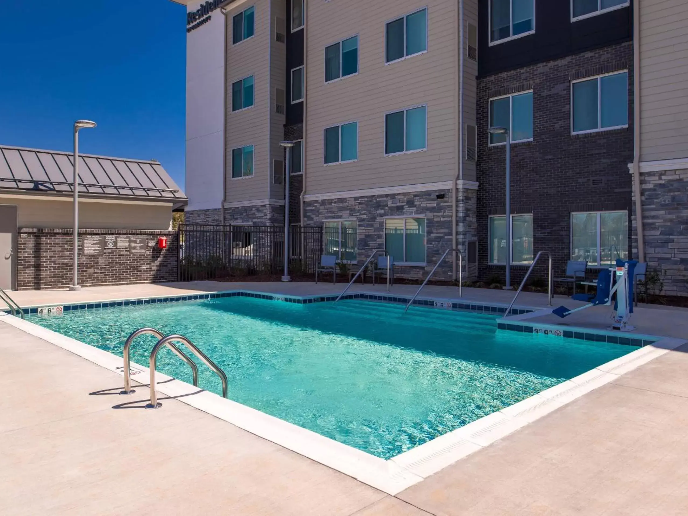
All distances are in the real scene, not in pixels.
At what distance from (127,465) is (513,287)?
1247 cm

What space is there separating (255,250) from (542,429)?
17.2m

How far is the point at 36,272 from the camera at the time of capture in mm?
13055

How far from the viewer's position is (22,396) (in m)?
4.27

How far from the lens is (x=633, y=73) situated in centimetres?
1234

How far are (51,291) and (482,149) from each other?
1199cm

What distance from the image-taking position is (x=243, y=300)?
12.8 m

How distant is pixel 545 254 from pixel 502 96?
4567 millimetres

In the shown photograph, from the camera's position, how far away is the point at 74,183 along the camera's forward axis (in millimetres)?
12705

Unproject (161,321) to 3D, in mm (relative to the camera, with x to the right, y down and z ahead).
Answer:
(-3333, 1163, 9691)

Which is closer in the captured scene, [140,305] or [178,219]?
[140,305]

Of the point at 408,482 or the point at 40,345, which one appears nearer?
the point at 408,482

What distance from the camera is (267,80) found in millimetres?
20534

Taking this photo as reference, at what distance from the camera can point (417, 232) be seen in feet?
52.5

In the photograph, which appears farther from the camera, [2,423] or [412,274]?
[412,274]

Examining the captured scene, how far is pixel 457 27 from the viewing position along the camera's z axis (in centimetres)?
1479

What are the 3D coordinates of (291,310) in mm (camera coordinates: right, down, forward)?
(-1121, 1120, 11382)

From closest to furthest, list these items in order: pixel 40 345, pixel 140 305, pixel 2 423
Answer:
pixel 2 423 → pixel 40 345 → pixel 140 305

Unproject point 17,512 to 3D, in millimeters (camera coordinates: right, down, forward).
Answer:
(-1493, 1163, 2418)

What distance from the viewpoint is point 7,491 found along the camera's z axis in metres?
2.62

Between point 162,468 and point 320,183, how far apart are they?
16413 mm

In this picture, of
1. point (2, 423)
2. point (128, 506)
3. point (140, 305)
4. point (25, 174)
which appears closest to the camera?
point (128, 506)

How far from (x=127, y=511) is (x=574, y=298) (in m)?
7.11
